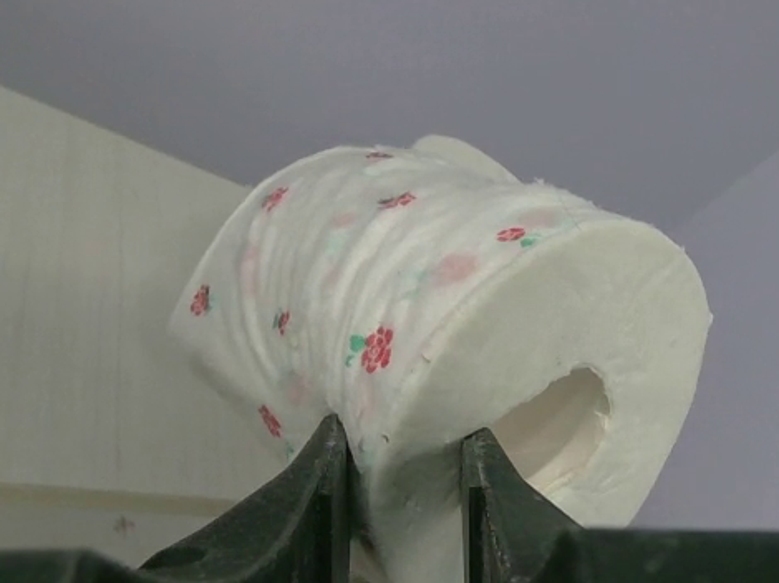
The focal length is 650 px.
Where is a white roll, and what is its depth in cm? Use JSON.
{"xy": [415, 293], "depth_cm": 13.1}
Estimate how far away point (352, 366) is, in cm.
13.5
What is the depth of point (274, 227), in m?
0.168
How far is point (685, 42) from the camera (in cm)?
45.4
